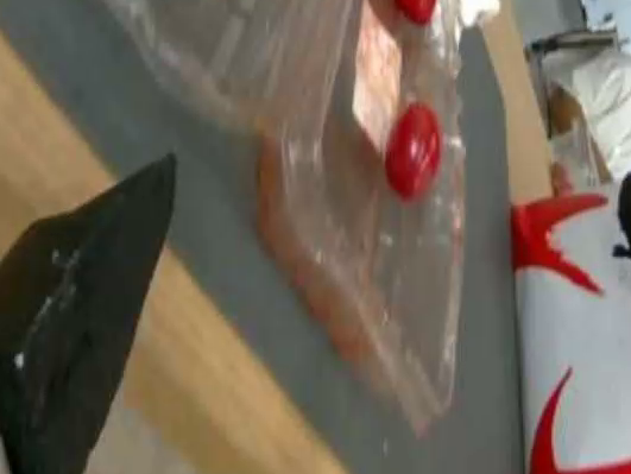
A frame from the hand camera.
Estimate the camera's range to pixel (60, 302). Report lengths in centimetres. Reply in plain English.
Relative to the camera, pixel (60, 302) sits at a depth of 8.4 cm.

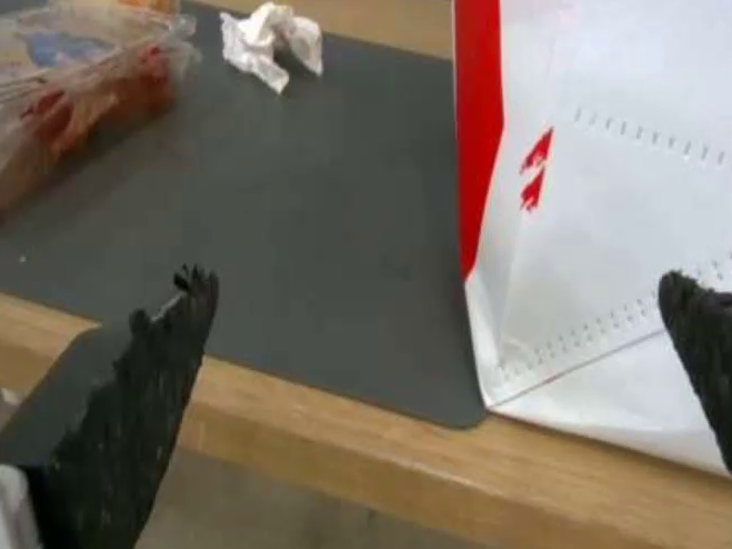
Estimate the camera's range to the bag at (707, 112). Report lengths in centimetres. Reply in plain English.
Relative to the camera, the bag at (707, 112) sits at a depth of 16.3 cm.

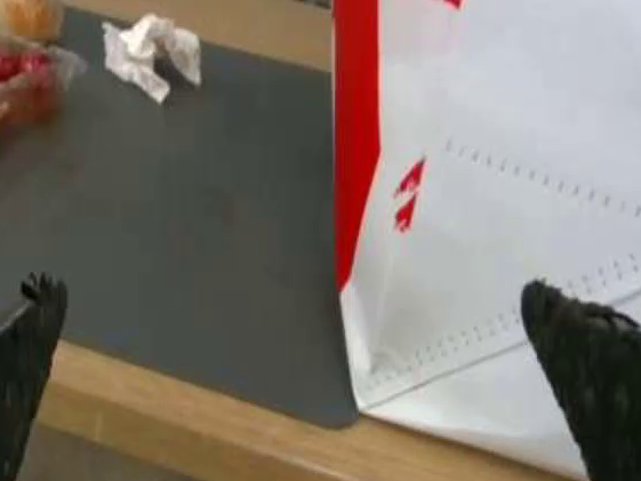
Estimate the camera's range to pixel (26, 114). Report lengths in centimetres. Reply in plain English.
Relative to the camera, pixel (26, 114) sits at a depth of 37.6 cm.

